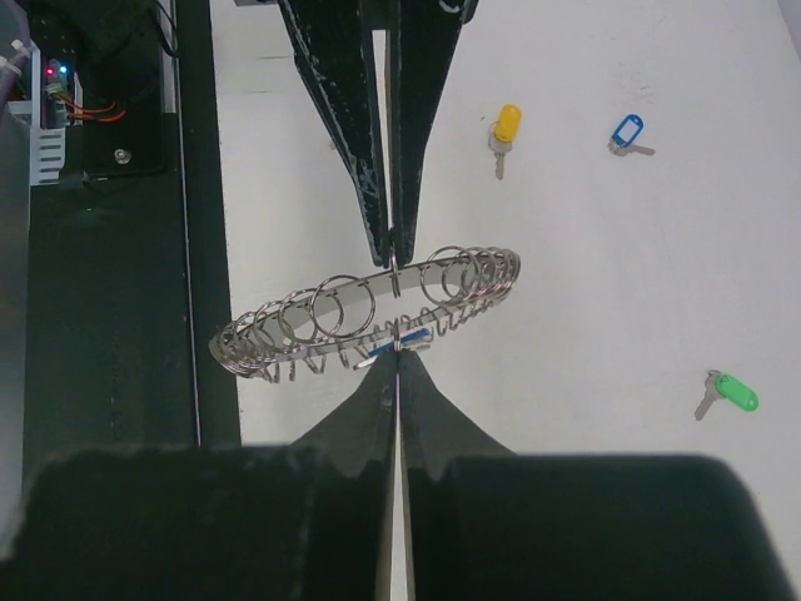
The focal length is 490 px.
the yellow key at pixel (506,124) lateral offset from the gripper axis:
right: 11.0 cm
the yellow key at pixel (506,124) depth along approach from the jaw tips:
39.0 cm
